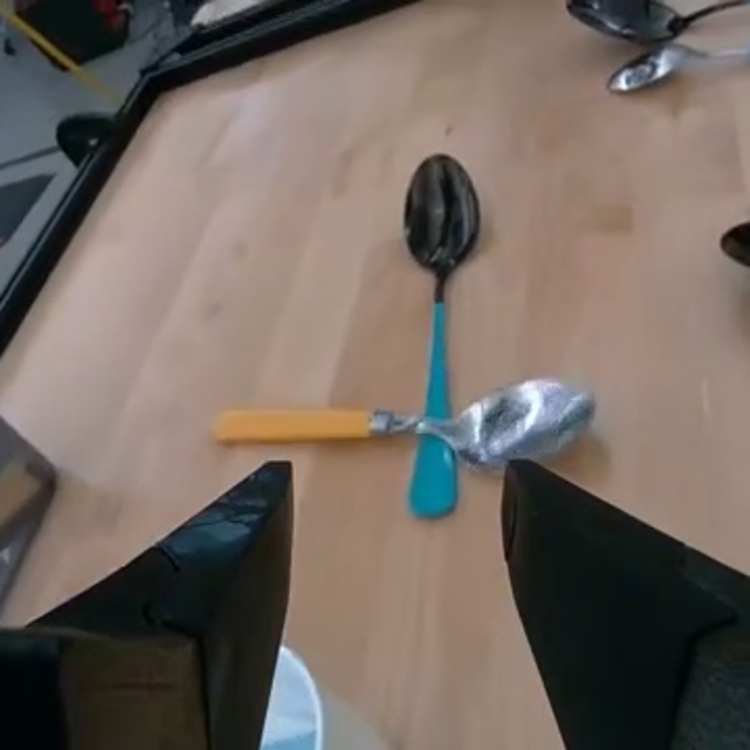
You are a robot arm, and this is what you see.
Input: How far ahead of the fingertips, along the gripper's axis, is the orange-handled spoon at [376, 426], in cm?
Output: 17.9 centimeters
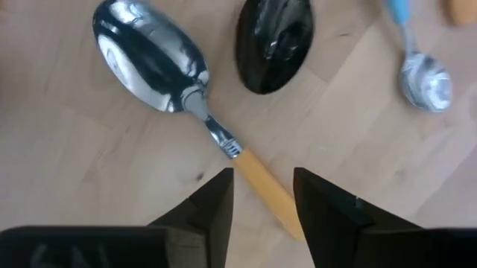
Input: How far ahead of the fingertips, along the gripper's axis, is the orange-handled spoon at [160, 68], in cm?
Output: 2.0 centimeters
